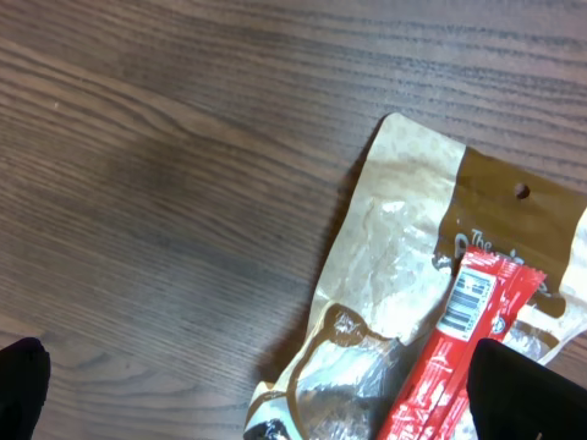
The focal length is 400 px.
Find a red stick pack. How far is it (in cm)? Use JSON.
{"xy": [497, 285], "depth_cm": 17.6}
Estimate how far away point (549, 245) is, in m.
0.196
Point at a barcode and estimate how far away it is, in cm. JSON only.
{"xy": [472, 289], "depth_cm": 17.8}
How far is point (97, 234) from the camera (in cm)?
22.8
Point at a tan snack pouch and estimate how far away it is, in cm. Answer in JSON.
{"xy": [442, 199], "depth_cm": 19.4}
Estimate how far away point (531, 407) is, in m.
0.075
